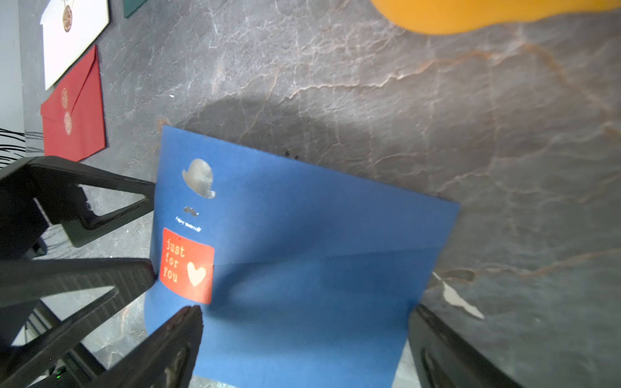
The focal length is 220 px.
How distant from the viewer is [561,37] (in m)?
0.072

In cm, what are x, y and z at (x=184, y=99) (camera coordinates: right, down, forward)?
(-9.4, -6.9, 17.1)

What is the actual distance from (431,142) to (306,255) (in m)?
0.074

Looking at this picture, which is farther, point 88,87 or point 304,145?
point 88,87

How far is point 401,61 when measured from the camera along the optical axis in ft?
0.312

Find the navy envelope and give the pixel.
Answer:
(302, 235)

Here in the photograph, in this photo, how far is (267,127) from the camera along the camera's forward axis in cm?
13.3

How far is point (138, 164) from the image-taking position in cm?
21.1

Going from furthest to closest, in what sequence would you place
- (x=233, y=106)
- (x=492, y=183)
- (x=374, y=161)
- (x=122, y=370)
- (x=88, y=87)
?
(x=88, y=87)
(x=233, y=106)
(x=374, y=161)
(x=492, y=183)
(x=122, y=370)

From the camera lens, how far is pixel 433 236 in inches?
3.61

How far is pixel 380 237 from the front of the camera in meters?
0.100

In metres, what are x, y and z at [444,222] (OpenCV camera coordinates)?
(0.058, 0.011, 0.089)

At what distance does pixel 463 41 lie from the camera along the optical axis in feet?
0.276

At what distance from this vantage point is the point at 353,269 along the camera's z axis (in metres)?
0.104

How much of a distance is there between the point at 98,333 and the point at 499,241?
424mm

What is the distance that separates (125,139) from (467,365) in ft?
0.979

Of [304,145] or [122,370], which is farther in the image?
[304,145]

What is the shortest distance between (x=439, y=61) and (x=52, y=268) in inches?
7.66
